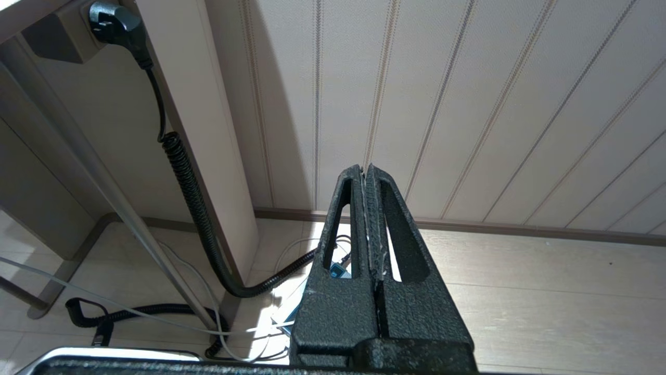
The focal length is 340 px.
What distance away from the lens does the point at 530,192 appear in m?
0.771

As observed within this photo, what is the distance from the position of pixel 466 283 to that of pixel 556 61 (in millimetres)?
555

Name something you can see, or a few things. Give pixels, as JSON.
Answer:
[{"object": "coiled black cable", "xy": [193, 192]}]

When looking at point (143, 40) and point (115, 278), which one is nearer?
point (143, 40)

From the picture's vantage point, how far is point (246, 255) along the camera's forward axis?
841 millimetres

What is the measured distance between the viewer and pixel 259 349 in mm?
773

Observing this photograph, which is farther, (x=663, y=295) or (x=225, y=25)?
(x=663, y=295)

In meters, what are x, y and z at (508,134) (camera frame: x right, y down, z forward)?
(0.349, -0.103, 0.660)

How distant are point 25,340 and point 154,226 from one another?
373 mm

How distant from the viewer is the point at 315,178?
0.869 metres

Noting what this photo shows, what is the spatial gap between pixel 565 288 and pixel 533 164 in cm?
38.4

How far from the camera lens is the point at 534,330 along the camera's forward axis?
0.793 meters

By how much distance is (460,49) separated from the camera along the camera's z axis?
0.553 meters

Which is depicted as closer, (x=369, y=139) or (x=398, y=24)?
(x=398, y=24)

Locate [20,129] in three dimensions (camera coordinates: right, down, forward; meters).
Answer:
(-0.681, -0.124, 0.731)

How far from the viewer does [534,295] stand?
840 mm

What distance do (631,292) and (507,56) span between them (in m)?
0.746

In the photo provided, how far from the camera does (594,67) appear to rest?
1.745ft
